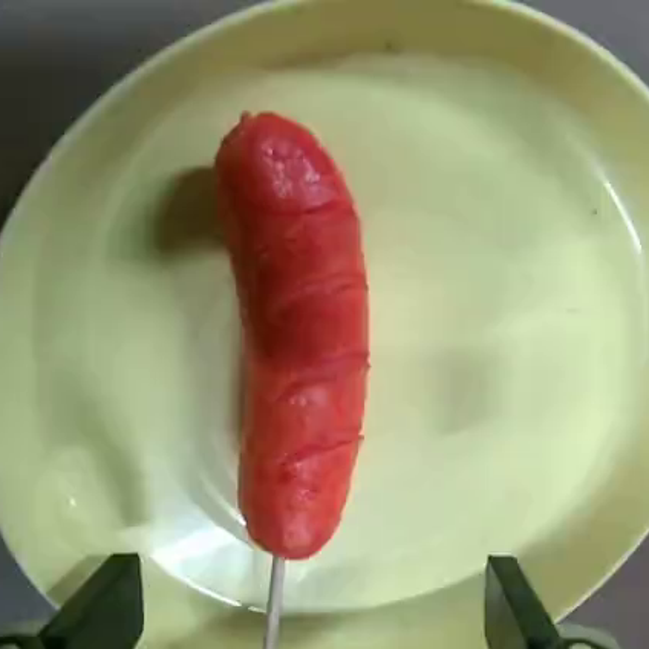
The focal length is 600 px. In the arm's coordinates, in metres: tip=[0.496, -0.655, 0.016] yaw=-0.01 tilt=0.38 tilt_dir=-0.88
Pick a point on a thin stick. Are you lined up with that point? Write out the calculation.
Thin stick: at (273, 643)
Going straight down, the gripper lands at: (306, 528)
Offset right in the picture ≈ -0.014 m
Offset up in the picture ≈ -0.018 m
Picture right, in the arm's axes = (cos(yaw), sin(yaw)) = (cos(-0.01), sin(-0.01)) = (1.000, -0.010)
Picture up, in the arm's axes = (-sin(yaw), cos(yaw)) = (0.010, 1.000)
Move = offset right * picture right + offset up * picture up = -0.014 * (1.000, -0.010) + (-0.018) * (0.010, 1.000) = (-0.014, -0.018) m
New position = tip + move = (0.496, -0.655) + (-0.014, -0.018) = (0.482, -0.673) m
Length of the move = sqrt((-0.014)^2 + (-0.018)^2) = 0.023 m
Lined up (within 0.02 m)? 0.023 >= 0.02, so no
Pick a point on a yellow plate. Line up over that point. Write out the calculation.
Yellow plate: at (499, 337)
Going straight down, the gripper lands at: (306, 528)
Offset right in the picture ≈ 0.055 m
Offset up in the picture ≈ 0.054 m
Picture right, in the arm's axes = (cos(yaw), sin(yaw)) = (cos(-0.01), sin(-0.01)) = (1.000, -0.010)
Picture up, in the arm's axes = (-sin(yaw), cos(yaw)) = (0.010, 1.000)
Move = offset right * picture right + offset up * picture up = 0.055 * (1.000, -0.010) + 0.054 * (0.010, 1.000) = (0.056, 0.053) m
New position = tip + move = (0.496, -0.655) + (0.056, 0.053) = (0.552, -0.602) m
Length of the move = sqrt(0.056^2 + 0.053^2) = 0.077 m
Lined up before the move (within 0.02 m)? 0.077 >= 0.02, so no
